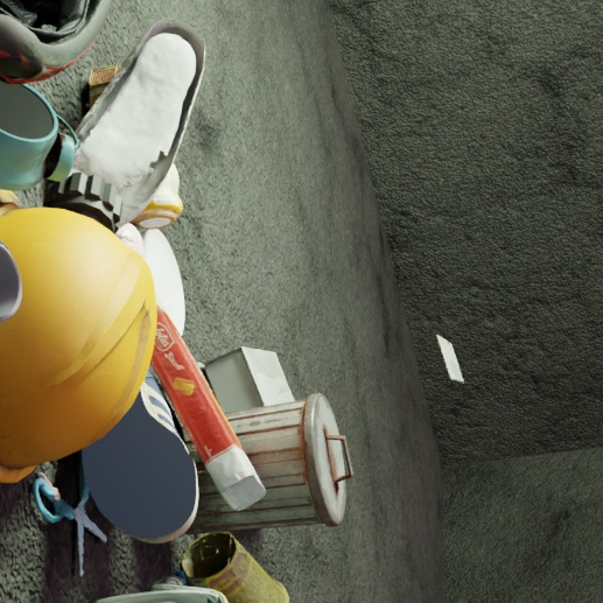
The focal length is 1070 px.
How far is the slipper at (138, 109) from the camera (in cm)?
102.6
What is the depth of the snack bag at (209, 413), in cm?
98.8
